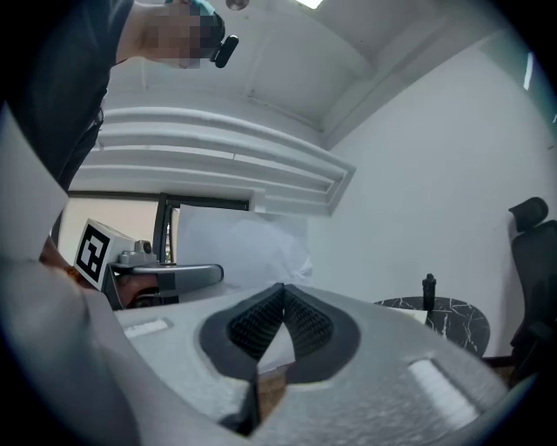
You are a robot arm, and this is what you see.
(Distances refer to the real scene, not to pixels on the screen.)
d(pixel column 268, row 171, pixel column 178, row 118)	98 cm
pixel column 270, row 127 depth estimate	153 cm
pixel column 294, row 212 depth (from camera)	154 cm
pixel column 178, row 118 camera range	65 cm
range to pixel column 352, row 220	145 cm
